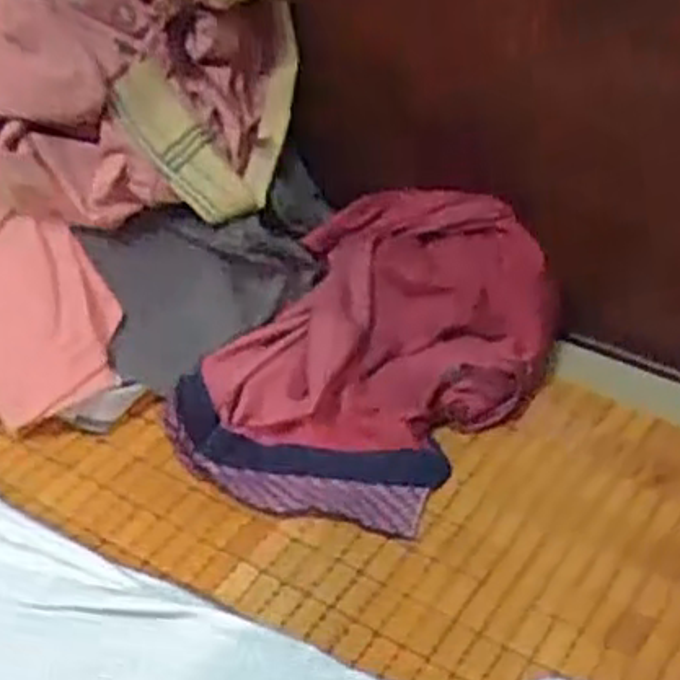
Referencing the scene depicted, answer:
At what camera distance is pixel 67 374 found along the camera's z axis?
71.7 centimetres

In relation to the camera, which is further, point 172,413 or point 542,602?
point 172,413

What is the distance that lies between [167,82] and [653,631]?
497mm

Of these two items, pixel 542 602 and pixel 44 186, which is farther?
pixel 44 186

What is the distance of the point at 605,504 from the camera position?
0.69m

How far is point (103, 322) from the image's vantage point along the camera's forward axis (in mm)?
731

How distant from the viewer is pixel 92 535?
0.66 m

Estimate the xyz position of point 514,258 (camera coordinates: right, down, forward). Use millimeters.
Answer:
(130, -60, 803)

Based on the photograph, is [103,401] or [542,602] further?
[103,401]

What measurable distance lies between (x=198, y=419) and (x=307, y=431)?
0.07 m

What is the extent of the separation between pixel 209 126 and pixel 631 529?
405mm

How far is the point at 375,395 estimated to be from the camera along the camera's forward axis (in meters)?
0.74

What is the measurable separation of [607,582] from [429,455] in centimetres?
14.4

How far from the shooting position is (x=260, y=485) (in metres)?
0.70

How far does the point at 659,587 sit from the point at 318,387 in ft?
0.84

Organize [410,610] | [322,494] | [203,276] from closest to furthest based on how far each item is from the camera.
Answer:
1. [410,610]
2. [322,494]
3. [203,276]

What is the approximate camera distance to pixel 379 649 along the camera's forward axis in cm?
60.0

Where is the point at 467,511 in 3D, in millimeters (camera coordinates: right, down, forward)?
(82, 111, 686)

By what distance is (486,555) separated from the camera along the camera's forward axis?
0.66 meters

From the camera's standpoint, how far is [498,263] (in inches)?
31.79

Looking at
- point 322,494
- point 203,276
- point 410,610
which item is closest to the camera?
point 410,610

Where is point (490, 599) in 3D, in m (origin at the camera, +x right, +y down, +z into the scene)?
(0.090, 0.155, 0.630)

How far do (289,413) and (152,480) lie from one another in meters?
0.10
